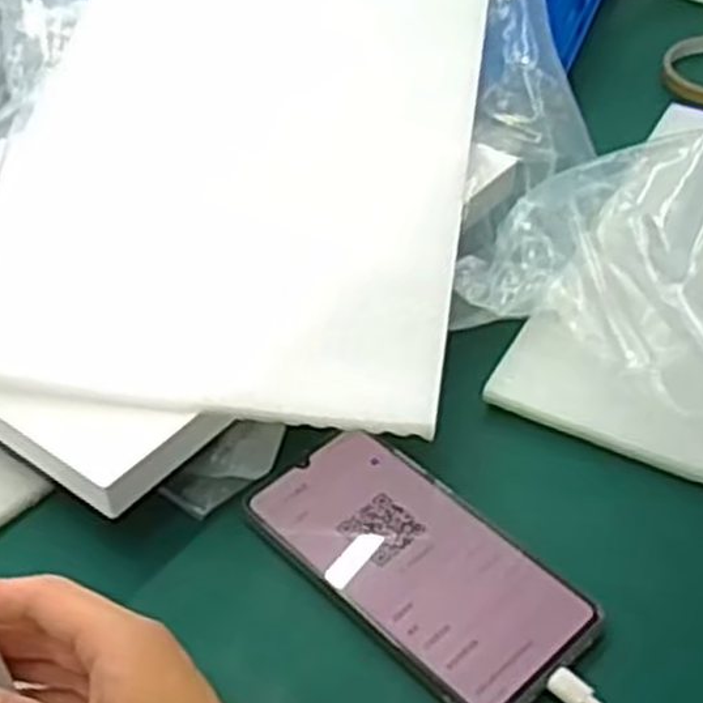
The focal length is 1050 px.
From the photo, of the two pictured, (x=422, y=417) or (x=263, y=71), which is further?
(x=263, y=71)

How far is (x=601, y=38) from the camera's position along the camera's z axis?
76.1cm

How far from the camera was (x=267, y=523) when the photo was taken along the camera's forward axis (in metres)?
0.450

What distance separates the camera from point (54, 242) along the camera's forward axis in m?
0.504

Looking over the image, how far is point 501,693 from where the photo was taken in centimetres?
38.4

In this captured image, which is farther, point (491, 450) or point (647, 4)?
point (647, 4)

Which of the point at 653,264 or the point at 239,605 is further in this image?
the point at 653,264

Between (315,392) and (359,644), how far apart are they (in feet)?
0.353

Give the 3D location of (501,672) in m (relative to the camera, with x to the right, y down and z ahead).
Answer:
(0.057, 0.121, 0.390)

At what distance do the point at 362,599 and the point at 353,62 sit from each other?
0.318 metres

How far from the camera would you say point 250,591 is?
0.430 meters

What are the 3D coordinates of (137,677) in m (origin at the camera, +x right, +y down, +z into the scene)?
(-0.064, 0.098, 0.312)

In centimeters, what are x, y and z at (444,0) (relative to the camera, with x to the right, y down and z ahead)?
(5.5, -20.6, 62.6)

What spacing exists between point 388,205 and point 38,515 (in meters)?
0.225

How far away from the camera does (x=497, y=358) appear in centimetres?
50.9

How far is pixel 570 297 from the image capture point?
1.613 ft

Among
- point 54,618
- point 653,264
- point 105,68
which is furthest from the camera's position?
point 105,68

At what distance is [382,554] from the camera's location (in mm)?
433

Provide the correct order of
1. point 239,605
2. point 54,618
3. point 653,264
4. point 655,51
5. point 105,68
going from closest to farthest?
1. point 54,618
2. point 239,605
3. point 653,264
4. point 105,68
5. point 655,51

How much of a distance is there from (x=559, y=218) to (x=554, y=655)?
23.3 centimetres

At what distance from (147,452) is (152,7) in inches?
11.67

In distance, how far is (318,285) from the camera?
497 mm

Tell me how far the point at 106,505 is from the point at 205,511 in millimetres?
50
